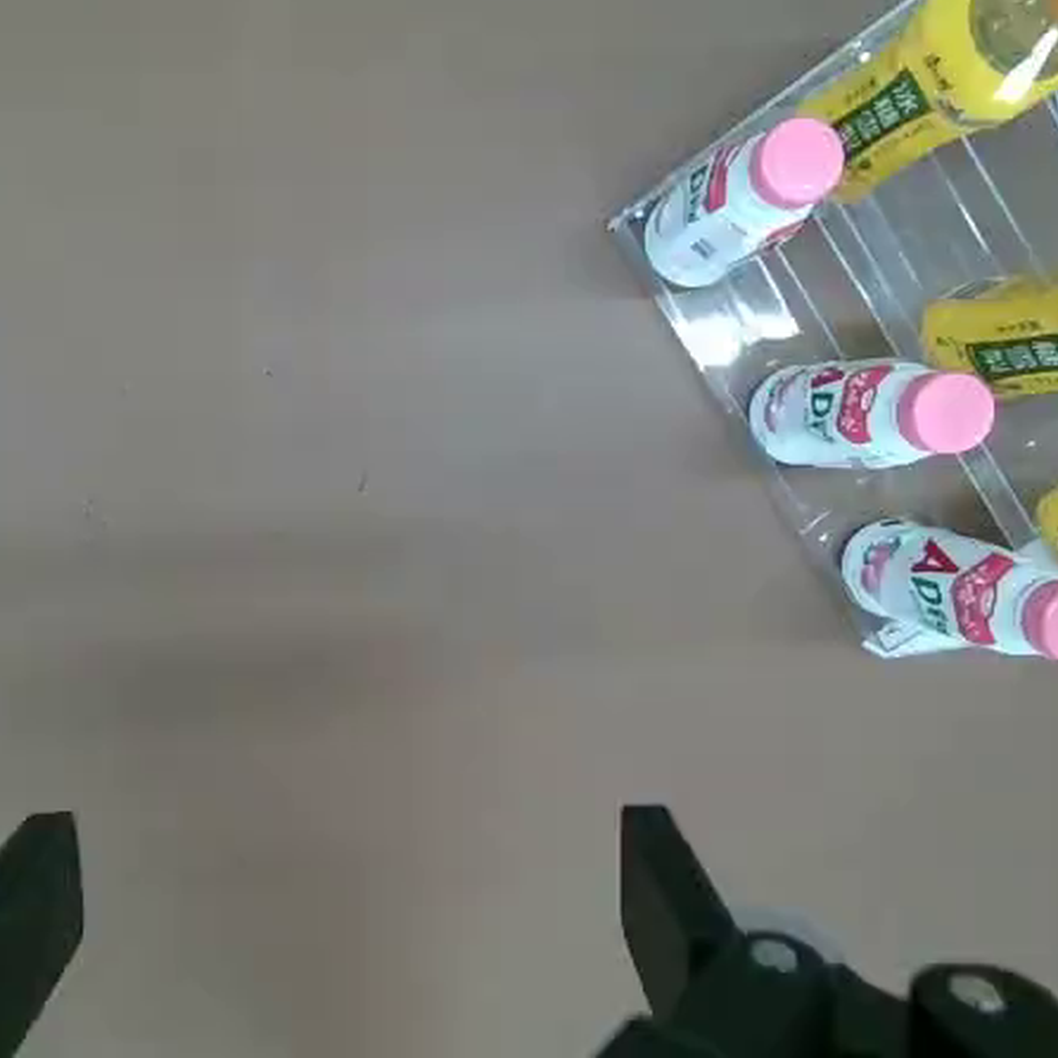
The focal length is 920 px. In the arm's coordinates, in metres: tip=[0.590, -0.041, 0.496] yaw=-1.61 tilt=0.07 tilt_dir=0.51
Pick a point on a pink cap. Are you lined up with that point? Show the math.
Pink cap: pixel (798, 157)
Going straight down, the gripper lands at: (424, 531)
Offset right in the image ~ 0.178 m
Offset up in the image ~ 0.190 m
Image right, in the arm's axes = (cos(yaw), sin(yaw)) = (cos(-1.61), sin(-1.61)) = (-0.039, -0.999)
Image up, in the arm's axes = (-sin(yaw), cos(yaw)) = (0.999, -0.039)
Move = offset right * image right + offset up * image up = 0.178 * (-0.039, -0.999) + 0.190 * (0.999, -0.039) = (0.183, -0.185) m
Goal = tip + move = (0.590, -0.041) + (0.183, -0.185) = (0.773, -0.226) m
Distance to move = sqrt(0.183**2 + (-0.185)**2) = 0.260 m
Lined up (within 0.02 m)? 0.260 >= 0.02, so no
